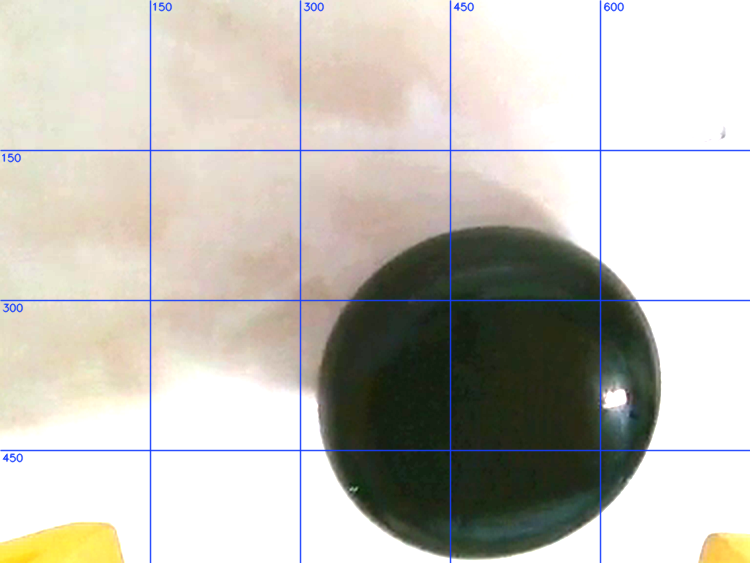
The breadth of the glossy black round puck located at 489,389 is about 49 millimeters.
